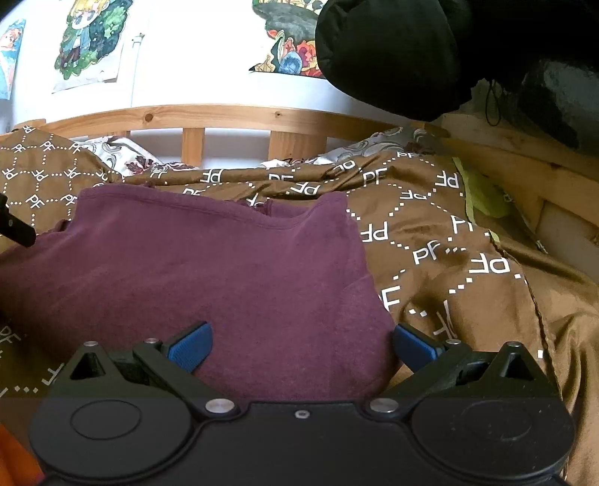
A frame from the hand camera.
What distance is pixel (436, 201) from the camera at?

around 0.308 metres

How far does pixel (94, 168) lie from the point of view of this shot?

around 0.405 metres

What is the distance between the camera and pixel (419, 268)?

around 0.224 metres

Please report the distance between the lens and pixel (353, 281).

around 0.209 metres

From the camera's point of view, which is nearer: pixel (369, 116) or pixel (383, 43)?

pixel (383, 43)

